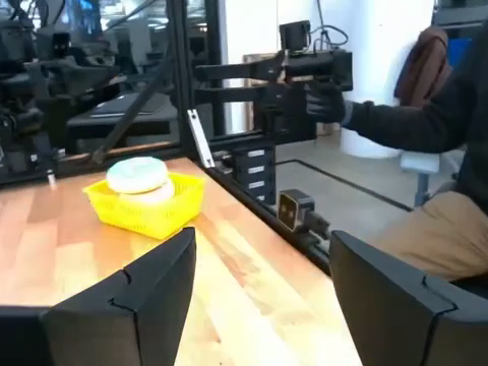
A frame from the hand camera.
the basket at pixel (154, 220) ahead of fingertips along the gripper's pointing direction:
30cm.
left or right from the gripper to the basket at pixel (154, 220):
Left.
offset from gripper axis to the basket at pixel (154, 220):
Left by 11cm, then down by 13cm.
